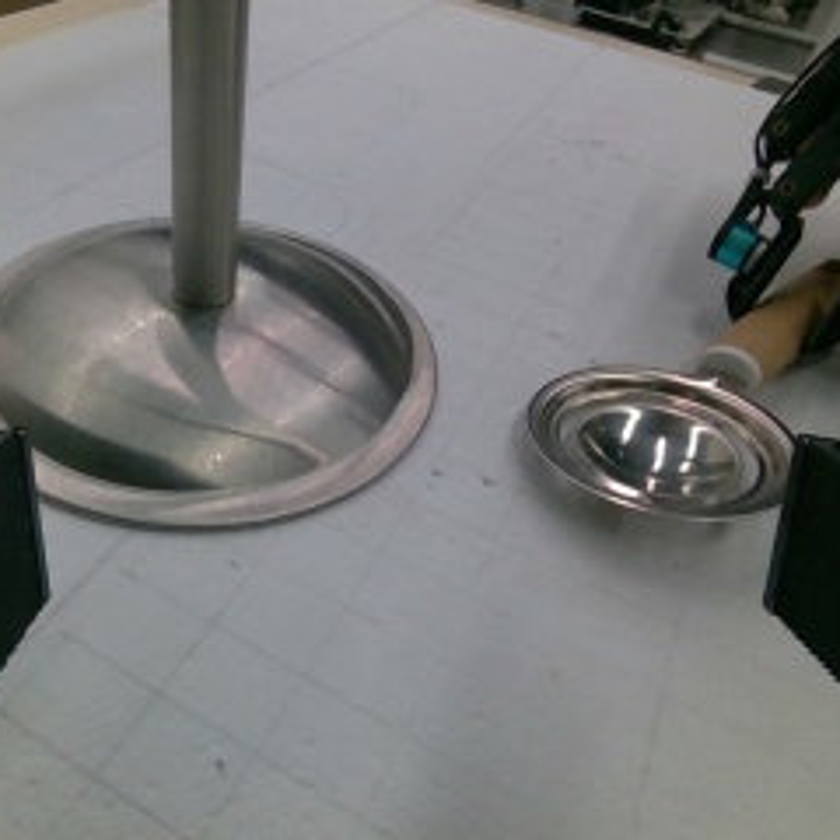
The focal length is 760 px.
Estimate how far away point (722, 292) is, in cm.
30.7
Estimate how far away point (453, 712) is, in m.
0.161
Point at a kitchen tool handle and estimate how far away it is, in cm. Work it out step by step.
Pixel: (757, 344)
Opposite edges: (763, 301), (800, 348)
Size in pixels = sqrt((800 - 763)^2 + (348 - 301)^2) = 60 px
Actual size: about 2.0 cm
Depth = focal length * actual size / size in pixels = 760 * 2.0 / 60 = 25.3 cm
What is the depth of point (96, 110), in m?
0.355
